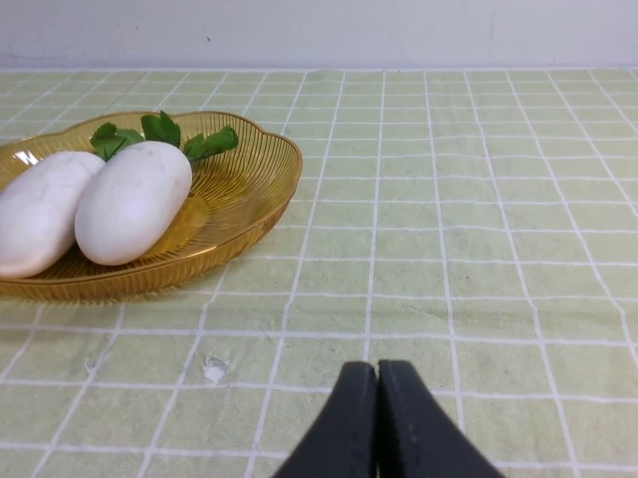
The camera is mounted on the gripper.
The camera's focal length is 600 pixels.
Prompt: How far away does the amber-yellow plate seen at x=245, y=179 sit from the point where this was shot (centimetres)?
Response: 52 cm.

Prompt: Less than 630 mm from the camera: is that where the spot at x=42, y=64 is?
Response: No.

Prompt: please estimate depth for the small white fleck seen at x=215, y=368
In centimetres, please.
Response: 34 cm.

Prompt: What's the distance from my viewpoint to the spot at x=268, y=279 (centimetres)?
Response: 40 cm.

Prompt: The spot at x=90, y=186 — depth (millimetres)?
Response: 428 mm.

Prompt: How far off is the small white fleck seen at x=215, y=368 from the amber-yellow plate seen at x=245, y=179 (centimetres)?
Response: 22 cm.

